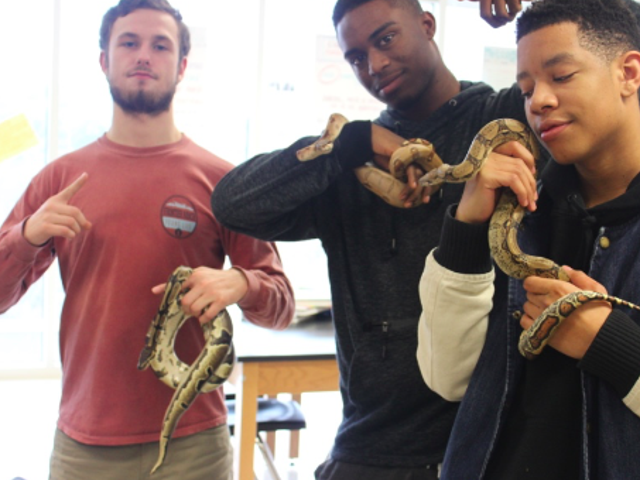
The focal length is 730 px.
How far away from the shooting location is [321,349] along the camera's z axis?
326cm

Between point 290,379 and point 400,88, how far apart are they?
1640 mm

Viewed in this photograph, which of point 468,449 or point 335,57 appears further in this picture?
point 335,57

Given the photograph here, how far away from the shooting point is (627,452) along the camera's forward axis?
1271mm

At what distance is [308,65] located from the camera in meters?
6.95

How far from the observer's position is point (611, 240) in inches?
55.0

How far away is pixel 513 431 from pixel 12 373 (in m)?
5.93

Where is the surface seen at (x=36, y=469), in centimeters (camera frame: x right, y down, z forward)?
(-171, 139, 457)

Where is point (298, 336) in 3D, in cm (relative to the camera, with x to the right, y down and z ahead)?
(-10, 47, 359)

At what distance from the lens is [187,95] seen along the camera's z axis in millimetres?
6732

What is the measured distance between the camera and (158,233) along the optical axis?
223 cm

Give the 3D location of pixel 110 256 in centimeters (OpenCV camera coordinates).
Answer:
(-62, 5, 221)

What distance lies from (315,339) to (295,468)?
5.12 ft

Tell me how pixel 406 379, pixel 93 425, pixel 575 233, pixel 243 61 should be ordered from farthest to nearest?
pixel 243 61 → pixel 93 425 → pixel 406 379 → pixel 575 233

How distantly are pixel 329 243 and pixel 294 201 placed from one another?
6.5 inches

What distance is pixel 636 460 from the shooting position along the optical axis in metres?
1.26

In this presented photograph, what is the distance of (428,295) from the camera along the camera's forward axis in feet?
4.97

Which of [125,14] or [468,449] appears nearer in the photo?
[468,449]

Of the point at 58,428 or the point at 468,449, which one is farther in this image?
the point at 58,428

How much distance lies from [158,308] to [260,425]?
5.81 feet

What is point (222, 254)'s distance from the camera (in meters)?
2.37

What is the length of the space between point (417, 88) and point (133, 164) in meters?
0.94

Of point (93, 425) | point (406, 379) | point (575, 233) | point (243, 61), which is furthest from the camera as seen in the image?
point (243, 61)
